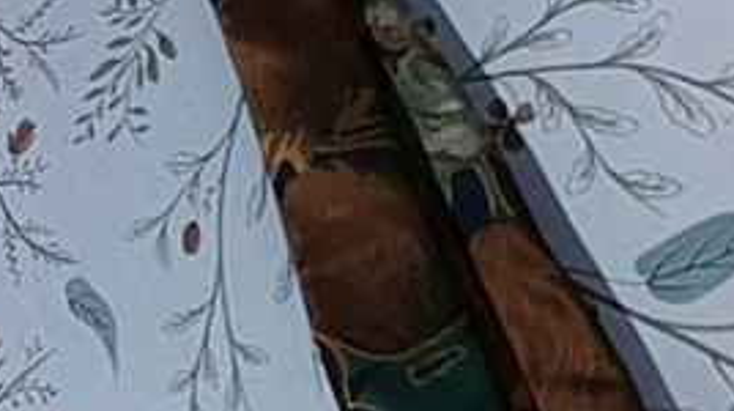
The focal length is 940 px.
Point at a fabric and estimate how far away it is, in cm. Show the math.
Pixel: (464, 346)
Opposite edges: (339, 398), (573, 291)
Apparent size = √((573 - 339)² + (398 - 291)²) = 257 px
True size ≈ 4.7 cm
Depth = focal length · true size / apparent size = 940 · 4.7 / 257 = 17.2 cm
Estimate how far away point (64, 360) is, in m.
0.21
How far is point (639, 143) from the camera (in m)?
0.18
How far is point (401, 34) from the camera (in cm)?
20.1
